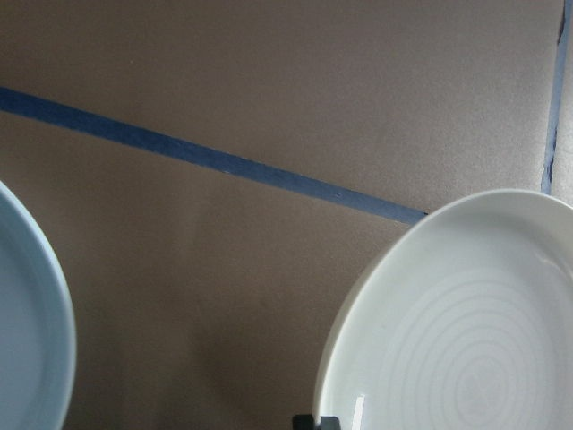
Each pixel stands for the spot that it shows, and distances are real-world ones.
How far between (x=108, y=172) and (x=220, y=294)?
0.08 m

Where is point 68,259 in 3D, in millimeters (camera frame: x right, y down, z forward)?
(-98, 17, 190)

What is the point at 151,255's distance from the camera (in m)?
0.20

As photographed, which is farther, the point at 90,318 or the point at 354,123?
the point at 354,123

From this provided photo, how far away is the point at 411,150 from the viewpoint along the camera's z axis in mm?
264

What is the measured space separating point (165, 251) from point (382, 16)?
19.3 centimetres

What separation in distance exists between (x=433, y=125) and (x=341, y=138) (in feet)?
0.23

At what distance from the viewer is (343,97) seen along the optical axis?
24.5cm

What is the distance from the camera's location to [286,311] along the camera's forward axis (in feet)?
0.74

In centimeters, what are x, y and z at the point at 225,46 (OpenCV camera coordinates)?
(-3.1, -9.1, 21.7)

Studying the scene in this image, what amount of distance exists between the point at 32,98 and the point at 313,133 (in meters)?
0.14

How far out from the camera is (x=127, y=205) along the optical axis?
0.652ft

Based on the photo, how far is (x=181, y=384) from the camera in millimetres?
206

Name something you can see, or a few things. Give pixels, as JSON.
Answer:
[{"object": "ringed plate", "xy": [466, 331]}]

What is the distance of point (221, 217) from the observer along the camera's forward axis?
0.704 feet

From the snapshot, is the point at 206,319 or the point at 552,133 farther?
the point at 552,133

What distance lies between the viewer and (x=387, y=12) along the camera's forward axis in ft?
0.86
